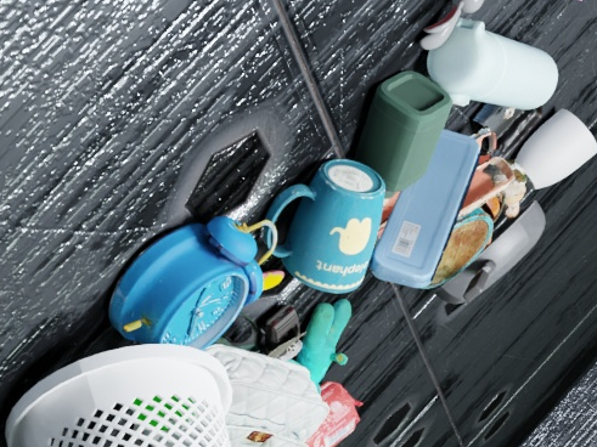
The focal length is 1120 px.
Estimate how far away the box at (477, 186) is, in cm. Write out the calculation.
Edge pixels: (381, 227), (498, 139)
Actual size across the line of sight ≈ 15.7 cm
Size in the image = √((498 − 381)² + (227 − 139)²) = 146 px
Distance from the camera = focal length × actual size / size in the image = 1120 × 15.7 / 146 = 120.4 cm
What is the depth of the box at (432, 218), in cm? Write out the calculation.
Edge pixels: (457, 132), (395, 283)
Actual size across the line of sight ≈ 16.4 cm
Size in the image = √((457 − 395)² + (283 − 132)²) = 163 px
Distance from the camera = focal length × actual size / size in the image = 1120 × 16.4 / 163 = 112.7 cm
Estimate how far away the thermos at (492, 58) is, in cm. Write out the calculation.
Edge pixels: (431, 49), (546, 101)
Actual size across the line of sight ≈ 12.5 cm
Size in the image = √((546 − 431)² + (101 − 49)²) = 126 px
Distance from the camera = focal length × actual size / size in the image = 1120 × 12.5 / 126 = 111.1 cm
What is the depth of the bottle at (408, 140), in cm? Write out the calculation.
Edge pixels: (433, 81), (387, 193)
Actual size across the line of sight ≈ 11.5 cm
Size in the image = √((433 − 387)² + (193 − 81)²) = 121 px
Distance from the camera = focal length × actual size / size in the image = 1120 × 11.5 / 121 = 106.4 cm
